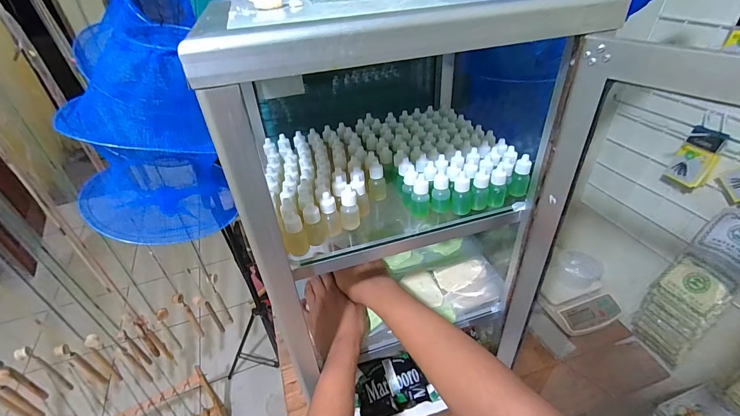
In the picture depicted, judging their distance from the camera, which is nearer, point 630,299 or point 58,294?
point 630,299

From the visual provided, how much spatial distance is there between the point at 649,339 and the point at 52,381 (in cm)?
158.4

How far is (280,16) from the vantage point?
347mm

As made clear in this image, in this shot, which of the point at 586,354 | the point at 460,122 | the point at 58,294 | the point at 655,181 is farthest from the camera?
the point at 58,294

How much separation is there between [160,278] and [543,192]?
3.530 feet

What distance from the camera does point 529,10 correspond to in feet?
0.88

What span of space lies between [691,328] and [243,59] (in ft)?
2.83

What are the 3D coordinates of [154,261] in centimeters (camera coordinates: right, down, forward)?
(-62.7, 15.5, 99.8)

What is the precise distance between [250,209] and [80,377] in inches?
47.66

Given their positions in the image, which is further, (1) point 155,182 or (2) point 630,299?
(2) point 630,299

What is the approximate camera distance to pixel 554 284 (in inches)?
32.14

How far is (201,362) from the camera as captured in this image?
5.279 ft

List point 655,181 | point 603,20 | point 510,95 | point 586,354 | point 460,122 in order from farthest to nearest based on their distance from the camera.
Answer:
point 586,354 → point 655,181 → point 510,95 → point 460,122 → point 603,20

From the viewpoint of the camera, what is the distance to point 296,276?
384mm

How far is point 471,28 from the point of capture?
0.27m

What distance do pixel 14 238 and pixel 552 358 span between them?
1.24 meters

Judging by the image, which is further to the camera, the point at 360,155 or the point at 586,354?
the point at 586,354

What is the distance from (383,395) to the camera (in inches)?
24.51

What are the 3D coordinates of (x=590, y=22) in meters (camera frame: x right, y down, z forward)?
(0.190, -0.159, 0.295)

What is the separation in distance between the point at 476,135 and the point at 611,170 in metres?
0.46

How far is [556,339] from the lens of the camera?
30.95 inches

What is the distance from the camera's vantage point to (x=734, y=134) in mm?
547

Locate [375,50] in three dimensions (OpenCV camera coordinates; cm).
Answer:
(0.4, -11.8, 25.7)
